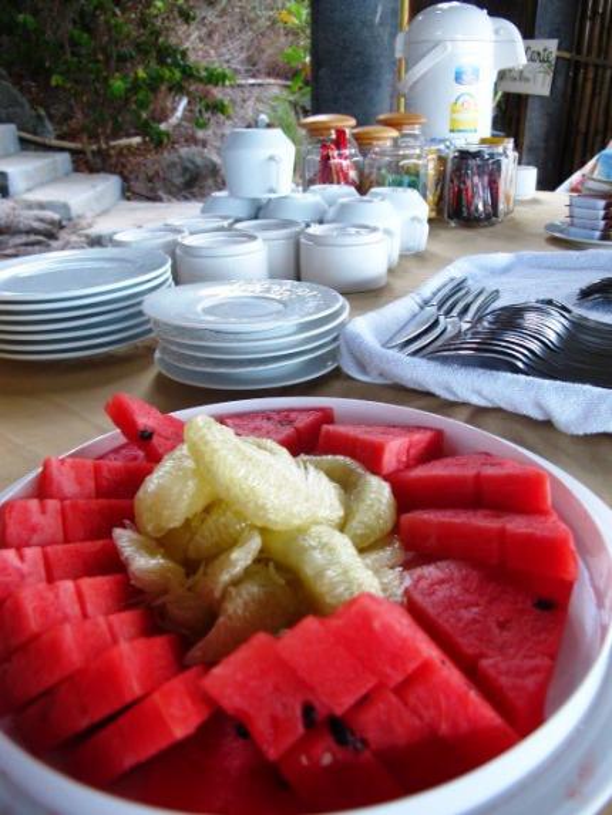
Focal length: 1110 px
What's the z-distance of the red watermelon piece at (490, 630) from the camera?
1: 10.4 inches
2: 19.4 inches
2: 19.4 inches

What distance separates the stacked saucer at (246, 333) from the camera?
1: 30.3 inches
2: 64.1 inches
1: 30.3 inches

How wide do my fingers need to spread to hold the red watermelon piece at (490, 630)?
1: 14.2 inches
2: 3.5 inches
3: 7.1 inches
4: 1.8 inches
4: 1.8 inches

How far is it from the red watermelon piece at (490, 630) over to the peeled citrus segment at (262, 480)?
1: 10.3 inches
2: 4.9 inches
3: 2.4 inches
2: 4.9 inches

Work out how long the stacked saucer at (246, 333) is.
1: 2.5 inches
2: 1.2 inches
3: 10.9 inches
4: 5.2 inches
4: 5.2 inches

The peeled citrus segment at (262, 480): how wide?
1: 0.3 inches
2: 0.8 inches
3: 1.3 inches
4: 0.4 inches
3: 1.3 inches

